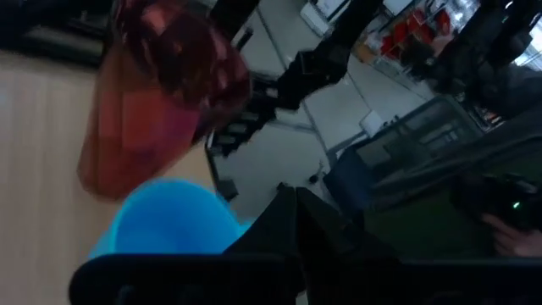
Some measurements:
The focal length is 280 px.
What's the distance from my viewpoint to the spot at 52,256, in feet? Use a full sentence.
The camera sees the spot at 52,256 at a depth of 0.6 ft.
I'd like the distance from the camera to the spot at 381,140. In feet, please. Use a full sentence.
By my estimate, the spot at 381,140 is 4.7 ft from the camera.
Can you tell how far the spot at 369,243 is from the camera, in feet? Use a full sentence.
Relative to the camera, the spot at 369,243 sits at a depth of 0.2 ft.
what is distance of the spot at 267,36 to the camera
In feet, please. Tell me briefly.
The camera depth at the spot at 267,36 is 10.0 ft.
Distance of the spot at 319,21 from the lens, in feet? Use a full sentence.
In this image, the depth of the spot at 319,21 is roughly 13.3 ft.
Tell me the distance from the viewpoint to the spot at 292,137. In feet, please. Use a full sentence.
Seen from the camera, the spot at 292,137 lies at a depth of 6.9 ft.
